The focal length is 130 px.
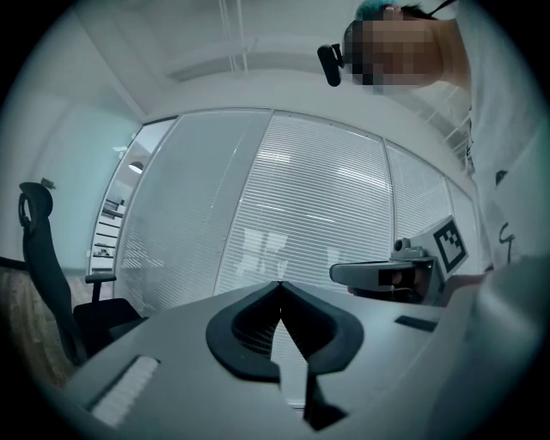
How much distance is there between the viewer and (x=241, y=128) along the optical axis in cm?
99.6

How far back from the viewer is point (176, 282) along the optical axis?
2.298 feet

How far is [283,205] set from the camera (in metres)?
0.806

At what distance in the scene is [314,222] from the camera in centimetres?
77.4

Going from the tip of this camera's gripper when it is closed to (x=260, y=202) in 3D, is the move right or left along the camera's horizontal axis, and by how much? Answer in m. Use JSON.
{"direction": "left", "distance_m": 0.104}

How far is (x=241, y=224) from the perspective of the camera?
2.574 feet

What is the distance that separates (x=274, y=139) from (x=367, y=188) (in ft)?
2.658

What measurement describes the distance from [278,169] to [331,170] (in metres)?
0.380

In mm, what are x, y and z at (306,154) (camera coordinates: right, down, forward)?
(230, -491, 904)

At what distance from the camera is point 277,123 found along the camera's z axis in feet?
3.288

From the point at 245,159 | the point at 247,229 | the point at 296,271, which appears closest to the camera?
the point at 296,271

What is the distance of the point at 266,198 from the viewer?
0.821m

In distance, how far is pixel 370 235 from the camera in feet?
2.429

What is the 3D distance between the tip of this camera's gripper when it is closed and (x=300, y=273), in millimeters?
659

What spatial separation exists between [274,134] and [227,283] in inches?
45.38

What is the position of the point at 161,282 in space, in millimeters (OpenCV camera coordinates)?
(-818, 455, 698)

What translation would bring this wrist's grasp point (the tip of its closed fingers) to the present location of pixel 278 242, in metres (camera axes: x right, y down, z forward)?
(0.010, 0.085, 0.640)

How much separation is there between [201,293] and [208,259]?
0.229 metres

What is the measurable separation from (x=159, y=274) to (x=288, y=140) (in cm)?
142.3

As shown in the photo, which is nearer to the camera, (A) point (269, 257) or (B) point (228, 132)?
(A) point (269, 257)

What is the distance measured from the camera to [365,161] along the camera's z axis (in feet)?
2.899

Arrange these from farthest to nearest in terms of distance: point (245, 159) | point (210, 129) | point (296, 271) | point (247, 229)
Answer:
point (210, 129), point (245, 159), point (247, 229), point (296, 271)

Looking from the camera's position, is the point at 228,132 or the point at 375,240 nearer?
the point at 375,240

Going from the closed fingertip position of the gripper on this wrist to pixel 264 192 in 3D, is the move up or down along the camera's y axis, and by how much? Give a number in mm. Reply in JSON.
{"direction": "up", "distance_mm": 225}

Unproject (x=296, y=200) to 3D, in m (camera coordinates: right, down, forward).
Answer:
(0.129, -0.118, 0.813)

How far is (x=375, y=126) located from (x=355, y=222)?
1.013 m
